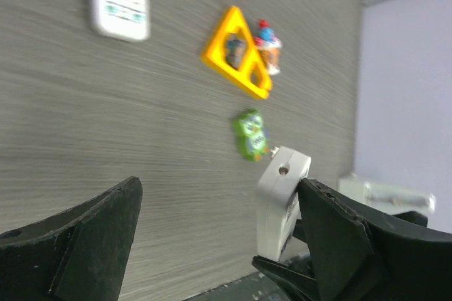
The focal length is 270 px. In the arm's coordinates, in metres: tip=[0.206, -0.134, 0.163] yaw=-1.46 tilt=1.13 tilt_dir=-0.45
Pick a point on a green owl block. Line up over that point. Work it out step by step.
Green owl block: pixel (252, 137)
Spot straight below the gripper: (101, 170)
Error right in the picture ≈ 0.208 m
Error up in the picture ≈ 0.038 m
Picture right, in the arm's axes = (cos(yaw), sin(yaw)) = (cos(-1.46), sin(-1.46)) = (0.111, -0.994)
Picture up, in the arm's axes = (-sin(yaw), cos(yaw)) = (0.994, 0.111)
Move = error right · picture right + error up · picture up = 0.208 · (0.111, -0.994) + 0.038 · (0.994, 0.111) = (0.061, -0.203) m
Target = tip + move = (0.206, -0.134) + (0.061, -0.203) = (0.267, -0.337) m
Length of the move = √(0.061² + (-0.203)²) = 0.212 m
Lined up already (within 0.02 m)? 0.212 ≥ 0.02, so no
